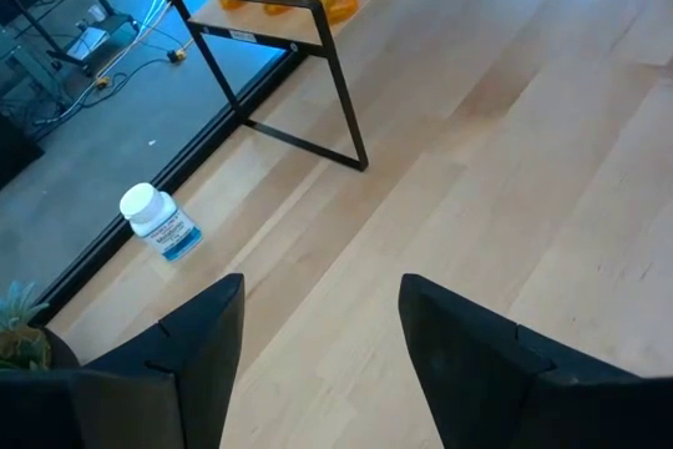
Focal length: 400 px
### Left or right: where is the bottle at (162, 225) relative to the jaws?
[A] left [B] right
A

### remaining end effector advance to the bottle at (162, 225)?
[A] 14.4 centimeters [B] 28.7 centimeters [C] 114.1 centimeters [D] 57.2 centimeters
B

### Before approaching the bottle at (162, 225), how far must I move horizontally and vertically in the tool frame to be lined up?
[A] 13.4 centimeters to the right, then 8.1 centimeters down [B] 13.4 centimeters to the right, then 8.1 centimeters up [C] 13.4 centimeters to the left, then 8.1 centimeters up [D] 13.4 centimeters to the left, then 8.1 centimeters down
D

